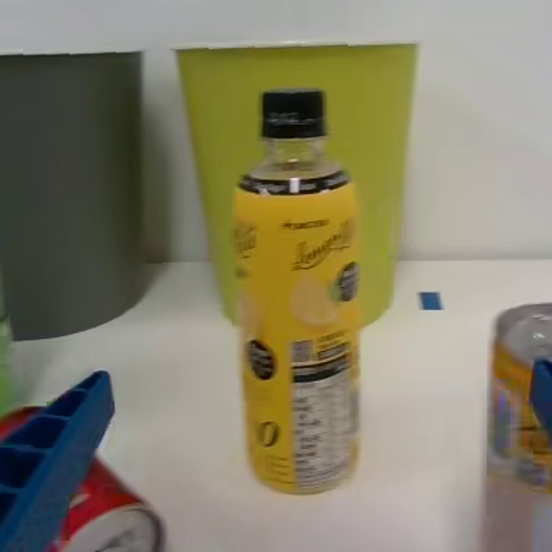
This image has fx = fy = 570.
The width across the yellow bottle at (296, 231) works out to 2.3 inches.
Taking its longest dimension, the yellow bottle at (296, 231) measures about 8.0 inches.
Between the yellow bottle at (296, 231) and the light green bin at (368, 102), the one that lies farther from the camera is the light green bin.
